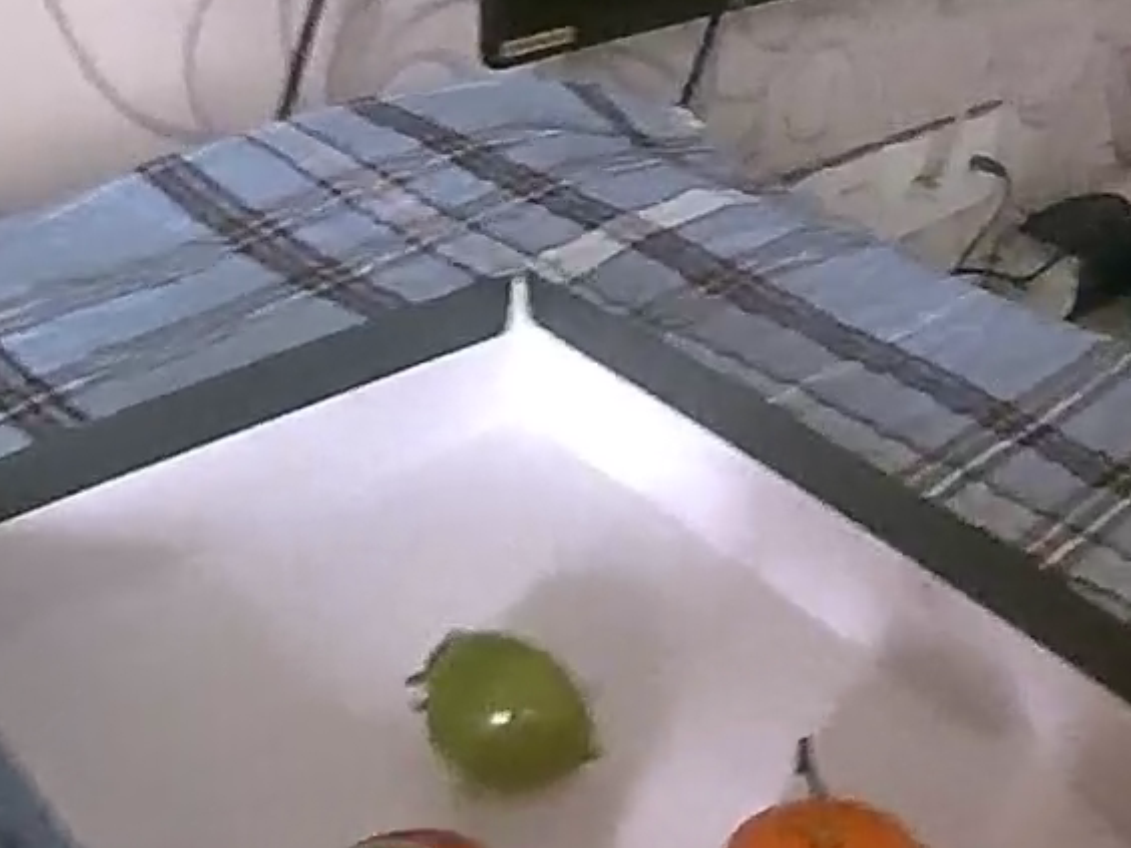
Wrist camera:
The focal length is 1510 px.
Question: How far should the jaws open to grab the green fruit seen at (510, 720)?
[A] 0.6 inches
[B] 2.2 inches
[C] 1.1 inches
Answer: C

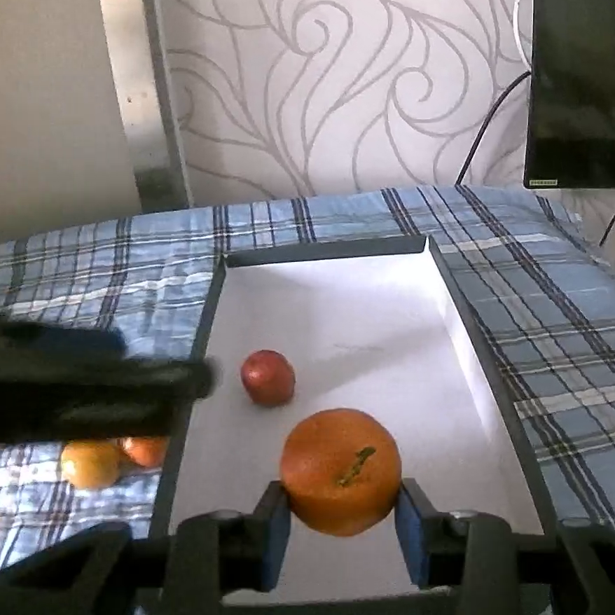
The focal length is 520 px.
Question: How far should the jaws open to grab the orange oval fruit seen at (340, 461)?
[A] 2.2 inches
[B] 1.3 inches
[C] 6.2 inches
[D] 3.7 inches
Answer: B

